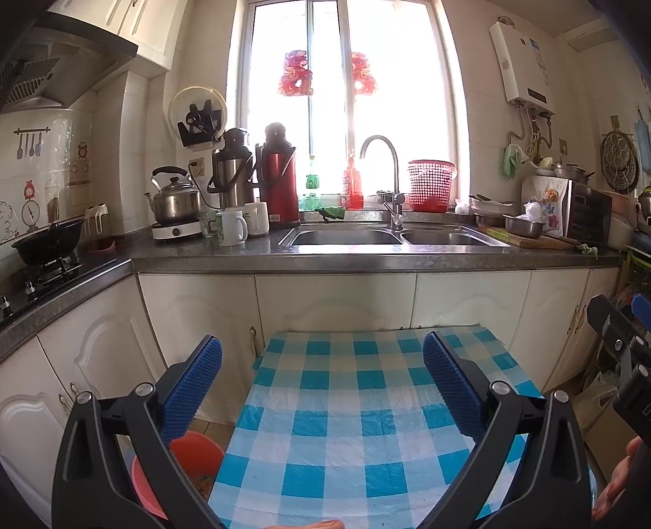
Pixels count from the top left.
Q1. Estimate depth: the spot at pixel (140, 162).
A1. 85.6cm

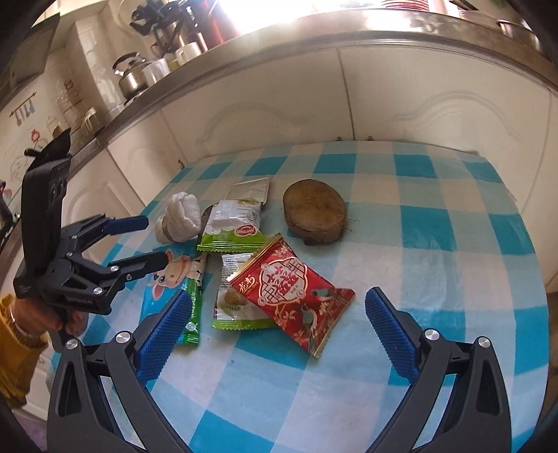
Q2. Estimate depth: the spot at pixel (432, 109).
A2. 22.1cm

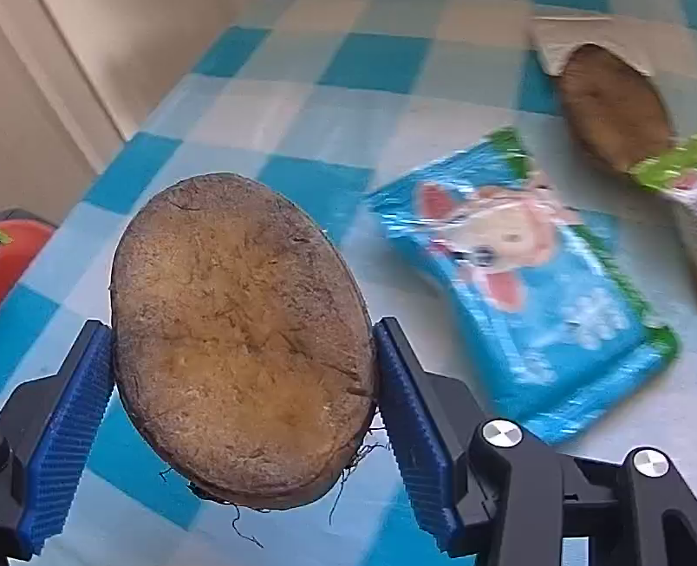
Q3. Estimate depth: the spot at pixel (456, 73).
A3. 27.2cm

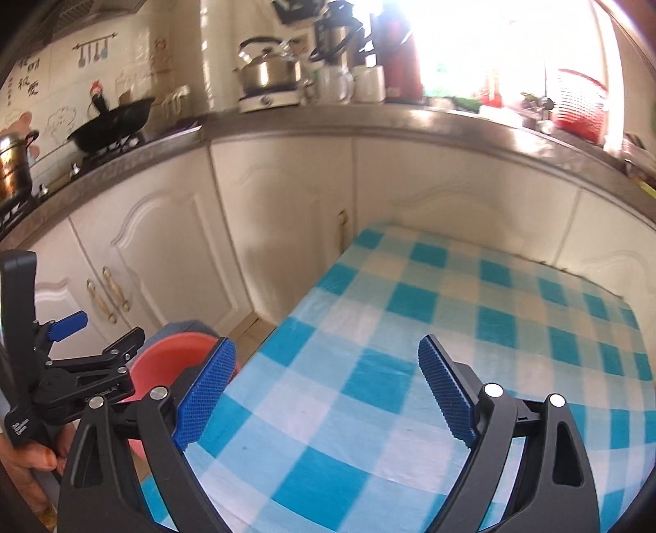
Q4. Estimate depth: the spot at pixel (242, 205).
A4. 63.3cm

